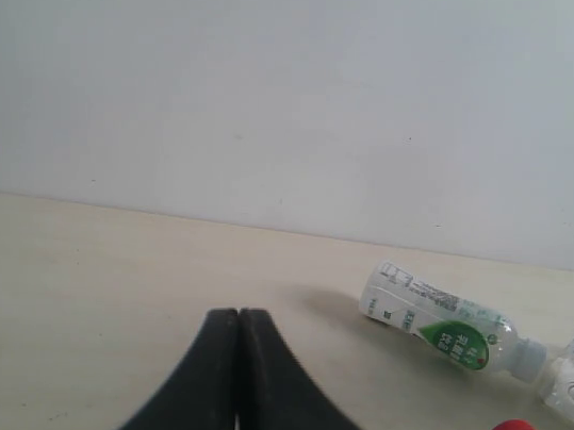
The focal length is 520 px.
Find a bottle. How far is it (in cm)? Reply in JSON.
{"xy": [478, 337], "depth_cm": 50.7}
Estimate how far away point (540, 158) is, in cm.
76.3
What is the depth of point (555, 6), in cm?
66.7
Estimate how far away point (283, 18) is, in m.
0.617
